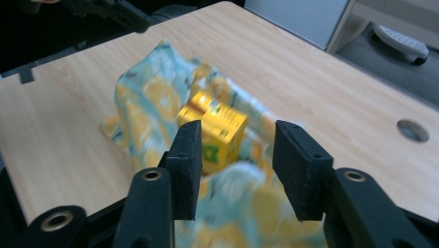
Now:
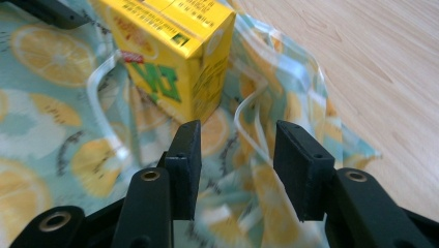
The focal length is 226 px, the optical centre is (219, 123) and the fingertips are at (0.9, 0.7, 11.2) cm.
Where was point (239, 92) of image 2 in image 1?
[250, 155]
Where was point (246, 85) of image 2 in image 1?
[256, 149]
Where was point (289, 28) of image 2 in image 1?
[277, 108]
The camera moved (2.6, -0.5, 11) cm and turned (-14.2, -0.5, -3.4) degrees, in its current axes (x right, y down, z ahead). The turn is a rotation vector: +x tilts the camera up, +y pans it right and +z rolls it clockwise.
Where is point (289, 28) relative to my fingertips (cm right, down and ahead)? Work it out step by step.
Match in image 1: (277, 108)
Lens distortion: small
Without the rotation = (277, 108) rotated by (14.2, 0.5, 3.4) degrees = (284, 53)
Parallax in y = 53 − 28 = 25 px
Pixels from centre = 53 − 123 = -70 px
Depth = (focal length × move down − pixels from centre × move ahead) ÷ parallax = (226 × (-0.5) − (-70) × 11) ÷ 25 = (-113 − (-770)) ÷ 25 = 657 ÷ 25 = 26.3 cm
Right of the camera ≈ 8.2 cm
Down from the camera ≈ -11.2 cm
Offset = (right, down, depth) − fingertips = (8.2, -11.2, 26.3) − (0.9, 0.7, 11.2) = (7.3, -11.9, 15.1) cm
Would closing now pinch that exact spot? no
